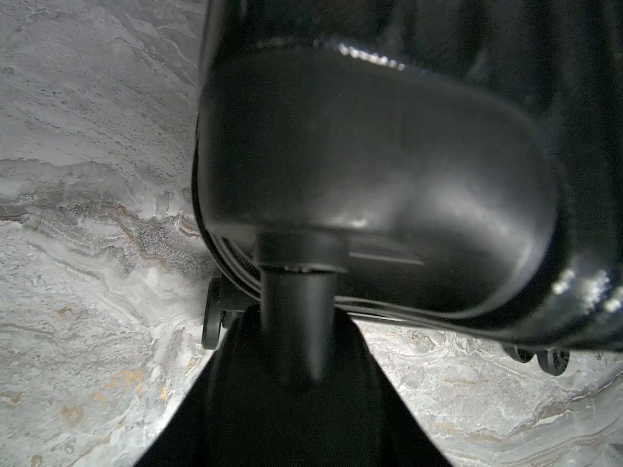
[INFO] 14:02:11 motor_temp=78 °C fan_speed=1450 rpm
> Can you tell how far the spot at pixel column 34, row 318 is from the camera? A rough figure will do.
Looks like 19 cm.
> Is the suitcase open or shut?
The suitcase appears to be shut.
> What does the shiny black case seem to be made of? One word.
Plastic
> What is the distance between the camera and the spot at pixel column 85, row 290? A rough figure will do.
Close to 20 cm.
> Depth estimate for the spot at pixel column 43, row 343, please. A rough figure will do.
Roughly 19 cm from the viewpoint.
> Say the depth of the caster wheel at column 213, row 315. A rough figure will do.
Approximately 20 cm.
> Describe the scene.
A glossy black object that looks like a wheeled suitcase is on a grey and white marble-patterned floor. A dark gripper or tool reaches in from the bottom of the view, up against the case.
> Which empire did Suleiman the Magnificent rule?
Suleiman the Magnificent ruled the Ottoman Empire.
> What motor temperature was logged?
78 °C
